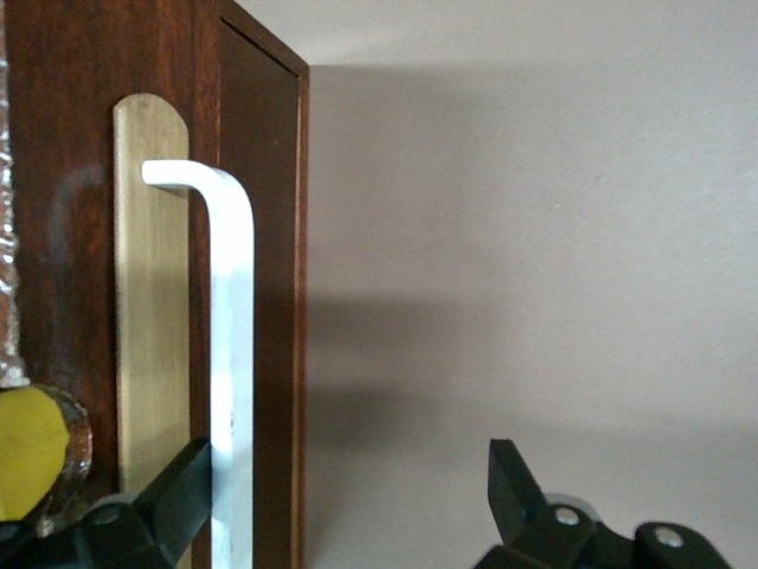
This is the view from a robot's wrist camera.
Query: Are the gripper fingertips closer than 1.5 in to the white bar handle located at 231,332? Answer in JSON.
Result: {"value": false}
